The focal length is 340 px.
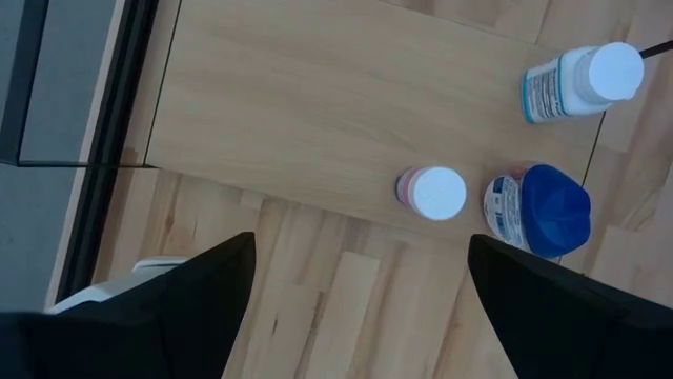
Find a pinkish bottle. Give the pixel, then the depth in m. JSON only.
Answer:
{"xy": [433, 192], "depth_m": 0.239}

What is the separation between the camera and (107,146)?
337mm

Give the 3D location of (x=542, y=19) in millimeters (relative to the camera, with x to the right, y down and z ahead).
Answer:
(213, -181, 353)

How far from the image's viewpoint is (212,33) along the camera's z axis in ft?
0.99

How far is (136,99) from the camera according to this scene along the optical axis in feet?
1.14

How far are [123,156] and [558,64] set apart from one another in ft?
1.35

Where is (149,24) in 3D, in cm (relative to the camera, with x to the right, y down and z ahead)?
(-18.9, -16.8, 33.8)

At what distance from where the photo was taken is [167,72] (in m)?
0.30

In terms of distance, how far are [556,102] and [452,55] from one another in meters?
0.10

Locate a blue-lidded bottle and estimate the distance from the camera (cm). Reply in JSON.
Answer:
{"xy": [537, 212], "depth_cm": 23.5}

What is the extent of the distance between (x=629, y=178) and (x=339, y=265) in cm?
33.2

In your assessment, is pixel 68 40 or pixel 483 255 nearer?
pixel 483 255

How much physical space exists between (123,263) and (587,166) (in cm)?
48.0

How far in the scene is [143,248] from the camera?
14.23 inches

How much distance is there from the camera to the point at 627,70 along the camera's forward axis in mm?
231

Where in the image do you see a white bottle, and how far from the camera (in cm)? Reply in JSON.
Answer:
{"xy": [582, 82], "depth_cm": 23.9}

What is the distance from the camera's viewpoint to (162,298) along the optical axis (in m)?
0.06

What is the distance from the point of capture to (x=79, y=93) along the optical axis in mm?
342

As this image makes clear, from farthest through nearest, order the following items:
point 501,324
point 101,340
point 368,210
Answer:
point 368,210 > point 501,324 > point 101,340

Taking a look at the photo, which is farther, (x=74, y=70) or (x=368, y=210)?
(x=74, y=70)
